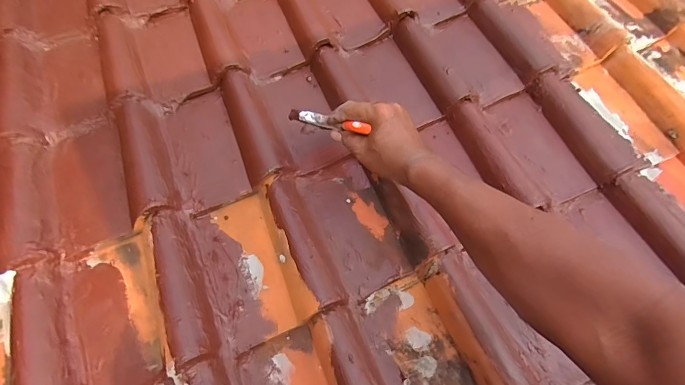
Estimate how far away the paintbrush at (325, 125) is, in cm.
54.6
